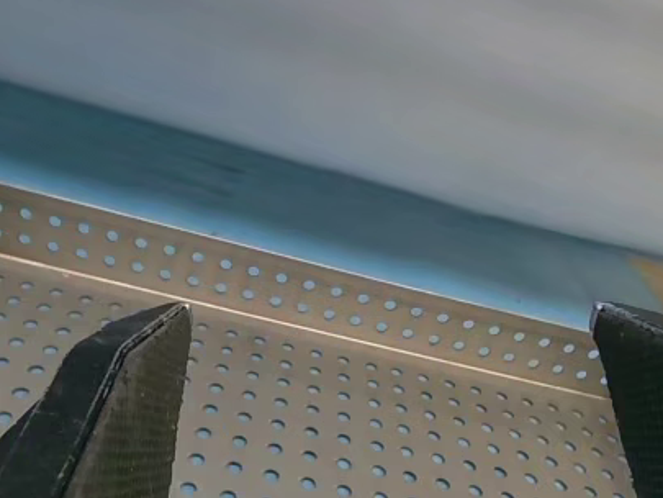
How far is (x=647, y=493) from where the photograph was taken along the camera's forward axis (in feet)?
0.283

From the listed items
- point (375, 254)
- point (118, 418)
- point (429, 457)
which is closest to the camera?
point (118, 418)

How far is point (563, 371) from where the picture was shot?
375 millimetres

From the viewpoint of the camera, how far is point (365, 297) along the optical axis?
35.7 centimetres

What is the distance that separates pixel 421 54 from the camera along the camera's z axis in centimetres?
54.1

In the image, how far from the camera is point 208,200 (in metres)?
0.456

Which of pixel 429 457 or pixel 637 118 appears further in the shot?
pixel 637 118

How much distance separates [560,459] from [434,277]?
15.9 cm

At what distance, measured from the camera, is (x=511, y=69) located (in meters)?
0.550

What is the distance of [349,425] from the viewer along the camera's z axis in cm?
29.1

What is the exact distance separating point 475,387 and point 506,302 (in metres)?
0.106

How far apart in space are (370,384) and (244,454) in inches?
3.52

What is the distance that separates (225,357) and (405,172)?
12.97 inches

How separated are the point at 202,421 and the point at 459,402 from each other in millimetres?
135

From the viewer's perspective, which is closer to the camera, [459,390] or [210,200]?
[459,390]

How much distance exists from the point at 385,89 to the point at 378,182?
87 mm

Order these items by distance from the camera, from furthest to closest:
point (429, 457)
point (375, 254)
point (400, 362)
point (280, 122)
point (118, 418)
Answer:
point (280, 122) > point (375, 254) > point (400, 362) > point (429, 457) > point (118, 418)

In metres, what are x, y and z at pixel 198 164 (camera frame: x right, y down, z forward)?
(-0.105, -0.066, 0.508)

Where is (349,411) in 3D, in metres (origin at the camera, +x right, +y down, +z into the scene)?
(0.008, 0.076, 0.300)

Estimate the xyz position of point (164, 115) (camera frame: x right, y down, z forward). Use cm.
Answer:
(-14.8, -11.8, 56.7)

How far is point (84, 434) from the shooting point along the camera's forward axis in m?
0.065

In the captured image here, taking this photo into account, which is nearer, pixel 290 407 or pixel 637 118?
pixel 290 407

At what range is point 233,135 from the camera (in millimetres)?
575
